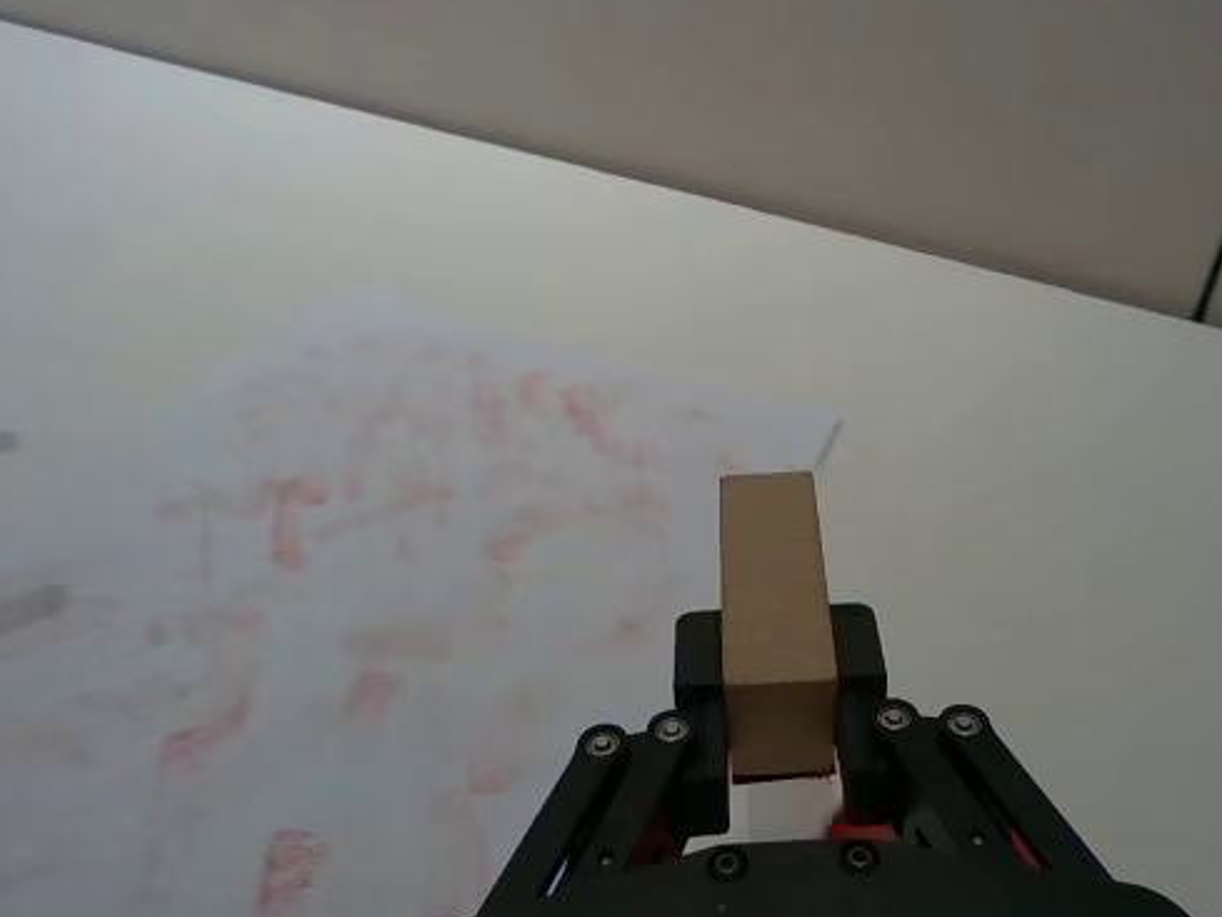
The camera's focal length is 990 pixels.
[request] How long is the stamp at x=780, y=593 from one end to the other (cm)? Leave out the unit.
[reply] 5.0
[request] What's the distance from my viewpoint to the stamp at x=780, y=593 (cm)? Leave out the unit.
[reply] 16.1
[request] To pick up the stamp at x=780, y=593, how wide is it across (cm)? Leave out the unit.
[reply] 1.7
